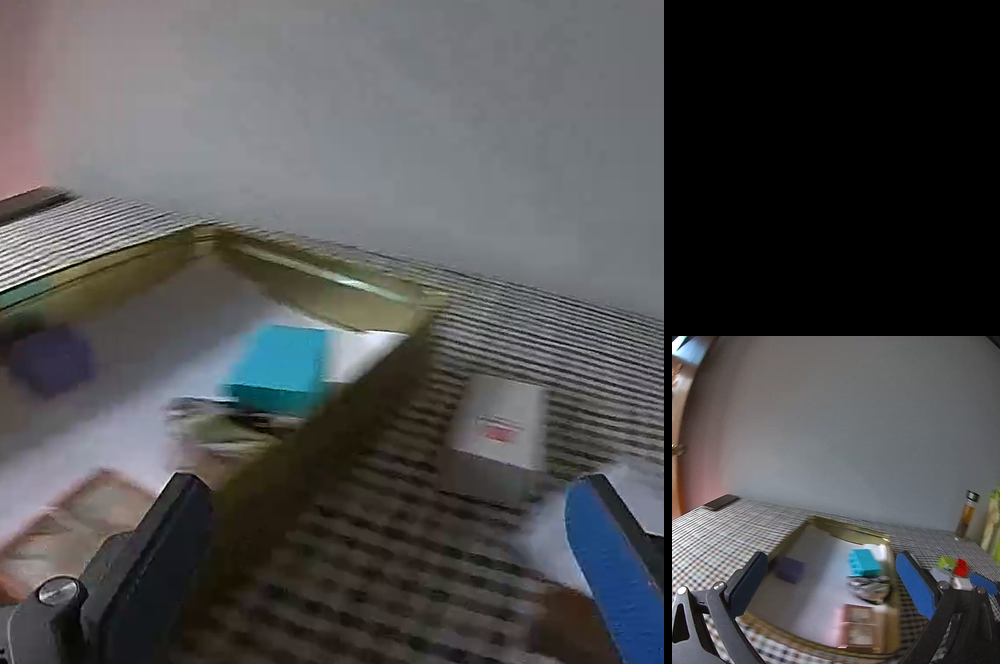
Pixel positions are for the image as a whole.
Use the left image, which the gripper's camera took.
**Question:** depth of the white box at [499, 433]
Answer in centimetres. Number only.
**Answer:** 25.3

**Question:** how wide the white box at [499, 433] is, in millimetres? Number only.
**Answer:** 49

